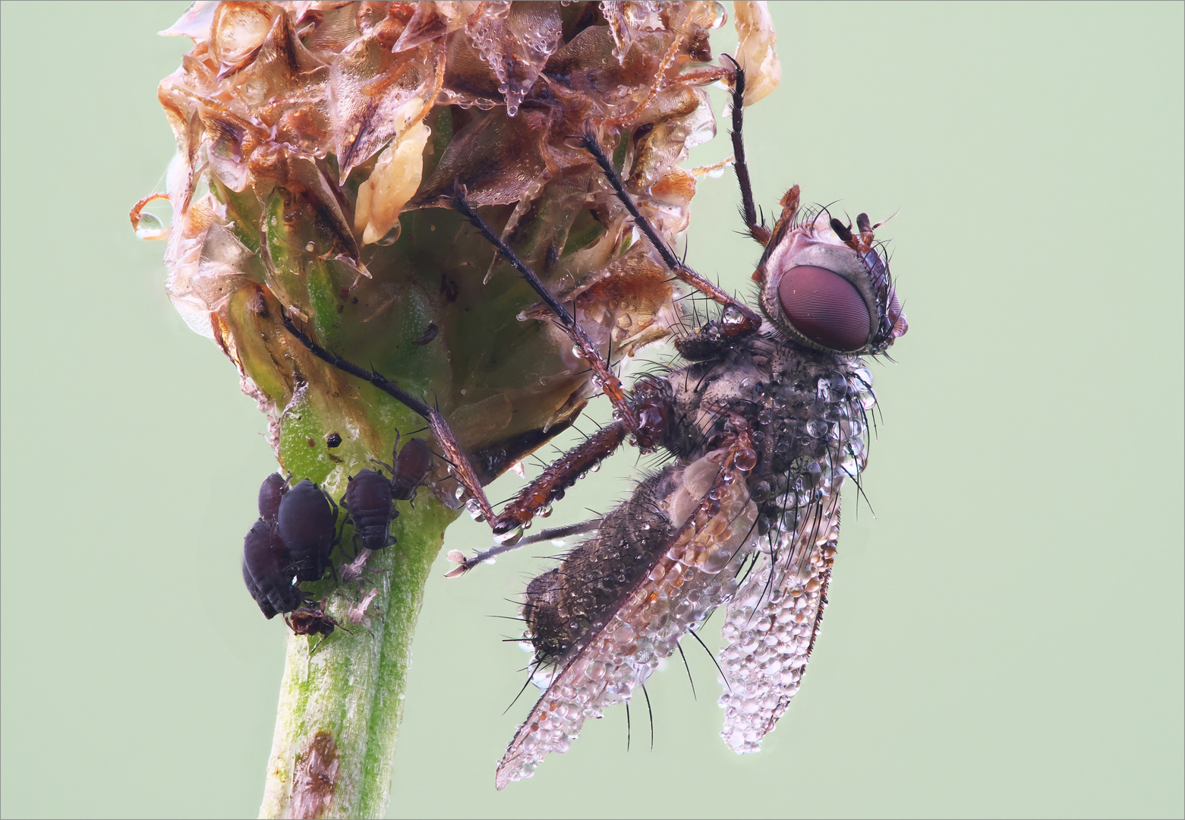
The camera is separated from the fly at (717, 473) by 0.020 meters.
